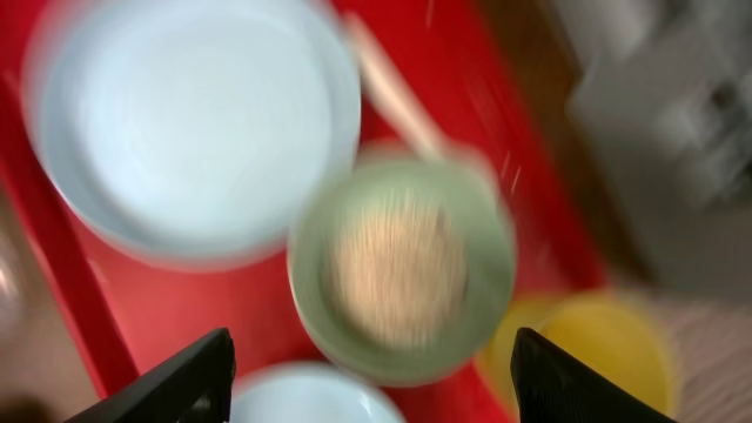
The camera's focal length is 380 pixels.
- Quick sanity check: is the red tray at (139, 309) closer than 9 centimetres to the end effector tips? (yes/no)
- No.
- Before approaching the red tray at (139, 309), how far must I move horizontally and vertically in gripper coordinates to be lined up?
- 14.3 centimetres to the left, 8.1 centimetres down.
